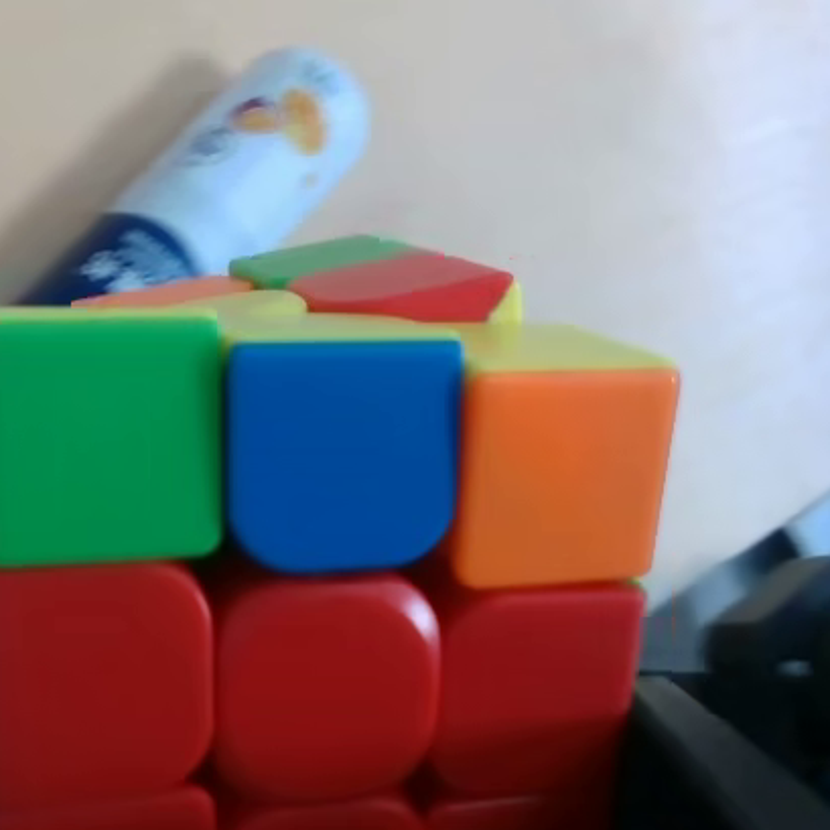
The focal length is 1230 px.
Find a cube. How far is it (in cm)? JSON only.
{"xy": [94, 406], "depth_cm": 8.0}
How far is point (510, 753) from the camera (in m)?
0.097
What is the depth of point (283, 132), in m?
0.405
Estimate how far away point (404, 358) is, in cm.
8.3
